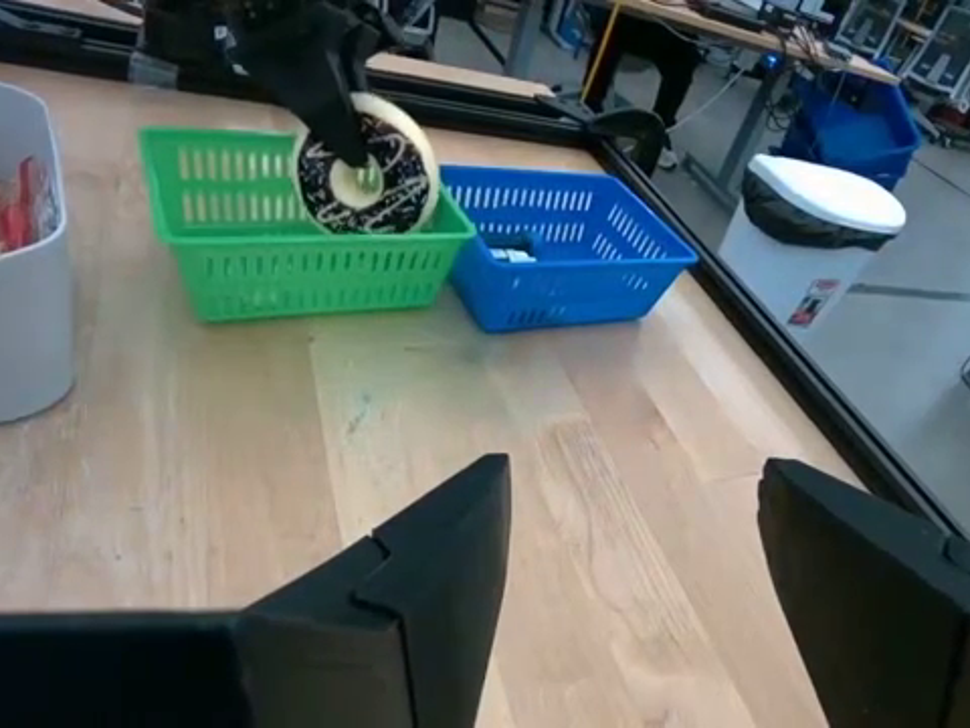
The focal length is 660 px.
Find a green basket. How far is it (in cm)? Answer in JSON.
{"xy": [267, 265], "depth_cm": 32.1}
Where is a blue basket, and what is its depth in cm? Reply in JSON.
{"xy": [609, 263], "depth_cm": 38.6}
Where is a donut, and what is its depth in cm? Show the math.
Location: (378, 199)
Opposite edges: (296, 162), (435, 162)
Apparent size = 435 - 296 = 139 px
Actual size: about 7.7 cm
Depth = focal length * actual size / apparent size = 660 * 7.7 / 139 = 36.6 cm
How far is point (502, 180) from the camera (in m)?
0.440
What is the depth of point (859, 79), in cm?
276.7
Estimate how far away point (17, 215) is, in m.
0.272
